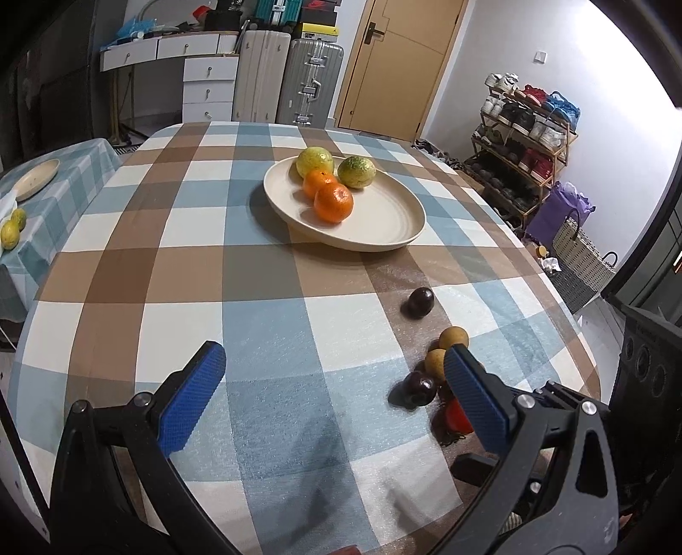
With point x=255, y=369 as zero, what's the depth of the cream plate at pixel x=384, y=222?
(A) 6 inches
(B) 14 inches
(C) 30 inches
A

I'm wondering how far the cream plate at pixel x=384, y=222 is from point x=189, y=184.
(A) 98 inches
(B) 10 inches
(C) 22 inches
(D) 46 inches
B

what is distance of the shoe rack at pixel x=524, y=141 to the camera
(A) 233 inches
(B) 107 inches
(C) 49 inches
C

